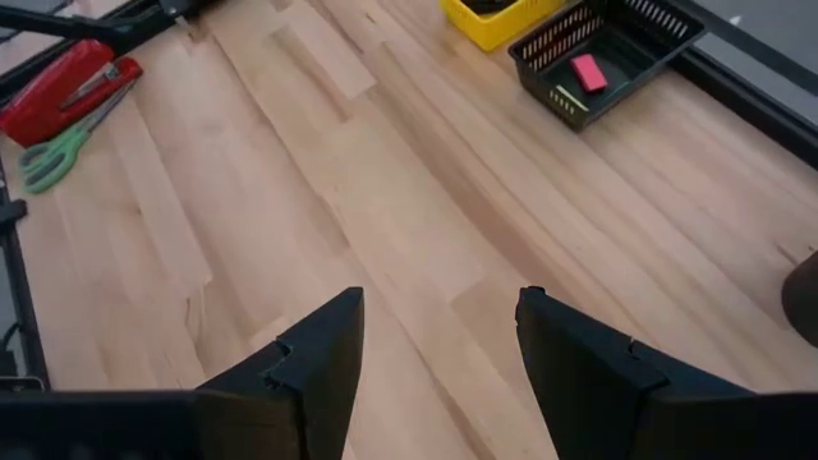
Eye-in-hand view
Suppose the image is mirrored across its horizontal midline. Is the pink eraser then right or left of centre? right
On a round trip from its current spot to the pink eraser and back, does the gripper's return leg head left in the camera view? yes
